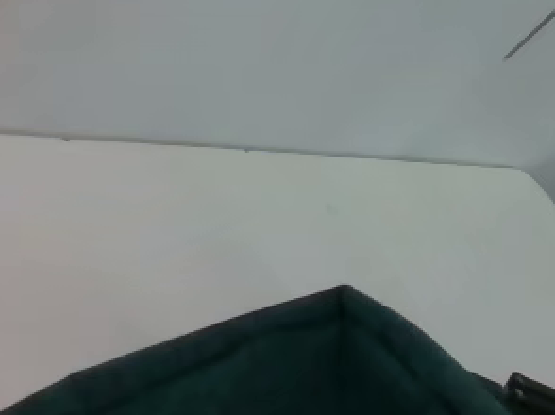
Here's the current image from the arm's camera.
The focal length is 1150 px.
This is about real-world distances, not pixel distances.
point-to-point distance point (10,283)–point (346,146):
29.3 cm
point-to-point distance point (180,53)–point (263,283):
12.2 cm
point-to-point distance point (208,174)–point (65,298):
14.7 cm
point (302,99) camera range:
62.0 cm
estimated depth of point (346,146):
70.3 cm
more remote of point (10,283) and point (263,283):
Point (263,283)
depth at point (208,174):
60.0 cm
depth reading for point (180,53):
52.4 cm
